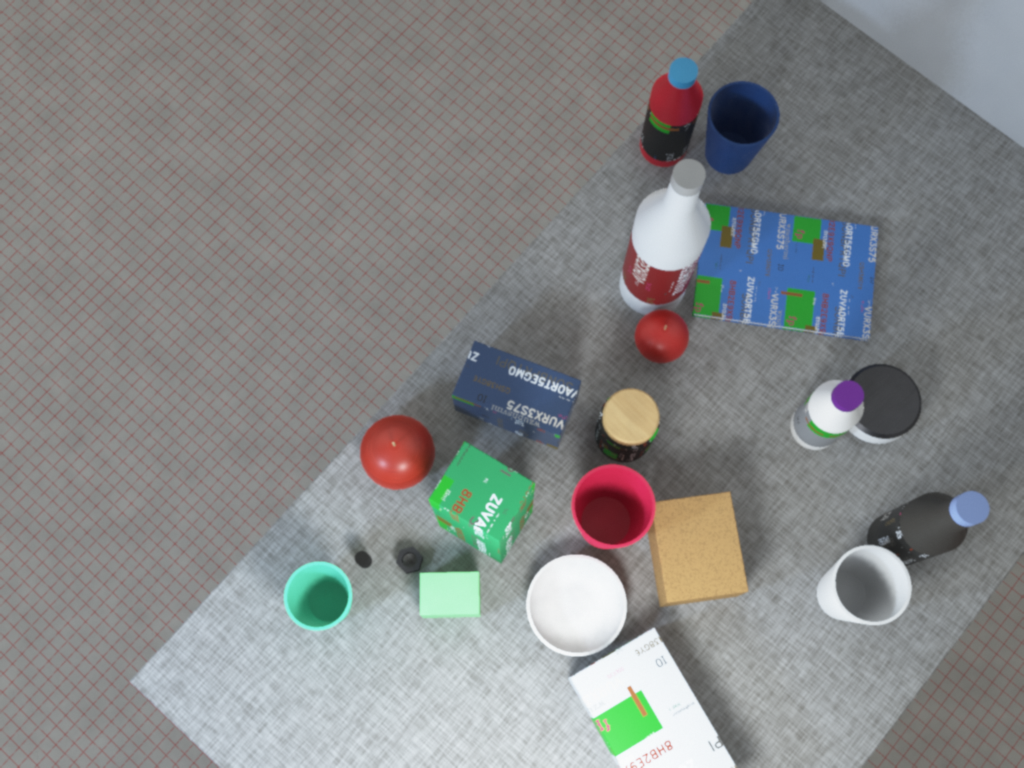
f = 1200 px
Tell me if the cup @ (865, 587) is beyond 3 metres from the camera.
Nope.
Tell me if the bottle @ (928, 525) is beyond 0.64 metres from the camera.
Yep.
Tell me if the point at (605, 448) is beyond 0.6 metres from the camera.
Yep.
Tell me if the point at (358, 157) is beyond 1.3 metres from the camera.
Yep.
